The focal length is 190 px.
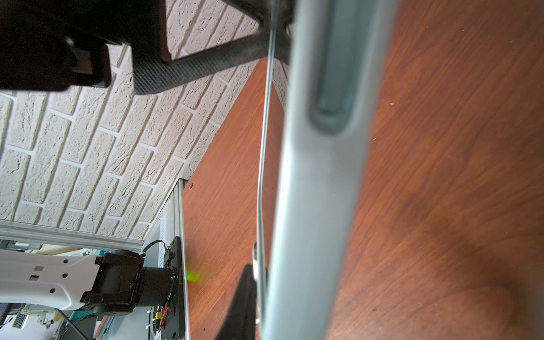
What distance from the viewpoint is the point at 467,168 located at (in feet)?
0.433

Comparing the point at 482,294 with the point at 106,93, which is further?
the point at 106,93

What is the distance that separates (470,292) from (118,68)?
61.2 cm

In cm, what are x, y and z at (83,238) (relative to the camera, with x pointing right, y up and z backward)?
(-56.2, -21.0, -59.8)

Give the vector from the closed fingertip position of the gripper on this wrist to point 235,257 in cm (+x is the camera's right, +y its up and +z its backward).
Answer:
(-4.2, -7.5, -18.9)

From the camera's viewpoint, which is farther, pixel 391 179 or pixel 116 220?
pixel 116 220

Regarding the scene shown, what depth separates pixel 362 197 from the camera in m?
0.177

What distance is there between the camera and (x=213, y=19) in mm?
448

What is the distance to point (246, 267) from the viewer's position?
0.296ft

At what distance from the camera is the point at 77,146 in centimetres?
47.7

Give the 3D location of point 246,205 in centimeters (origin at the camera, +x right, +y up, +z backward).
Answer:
(-2.6, -5.8, -30.8)

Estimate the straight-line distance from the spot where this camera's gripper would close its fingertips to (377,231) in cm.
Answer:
11.5

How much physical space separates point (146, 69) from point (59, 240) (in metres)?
0.758

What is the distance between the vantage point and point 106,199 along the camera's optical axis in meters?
0.572

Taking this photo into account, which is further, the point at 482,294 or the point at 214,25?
the point at 214,25

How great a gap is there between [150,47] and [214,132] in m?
0.496

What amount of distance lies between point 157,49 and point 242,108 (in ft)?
1.189

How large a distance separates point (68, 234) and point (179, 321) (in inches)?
20.50

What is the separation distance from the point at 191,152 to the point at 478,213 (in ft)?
1.942

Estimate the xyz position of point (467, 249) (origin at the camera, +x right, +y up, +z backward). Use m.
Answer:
(0.129, -0.049, -0.119)

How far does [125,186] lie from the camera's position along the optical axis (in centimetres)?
57.1

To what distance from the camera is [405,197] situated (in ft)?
0.502

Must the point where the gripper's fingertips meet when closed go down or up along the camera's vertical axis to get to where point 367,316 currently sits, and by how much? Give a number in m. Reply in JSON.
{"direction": "down", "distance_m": 0.056}

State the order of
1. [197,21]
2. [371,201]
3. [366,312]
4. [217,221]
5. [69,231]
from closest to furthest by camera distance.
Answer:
1. [366,312]
2. [371,201]
3. [217,221]
4. [197,21]
5. [69,231]

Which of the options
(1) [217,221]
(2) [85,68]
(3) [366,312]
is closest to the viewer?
(2) [85,68]

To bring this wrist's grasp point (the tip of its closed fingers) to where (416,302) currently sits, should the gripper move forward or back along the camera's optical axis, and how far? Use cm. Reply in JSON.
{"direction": "forward", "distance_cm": 3.3}

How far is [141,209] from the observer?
2.068 feet
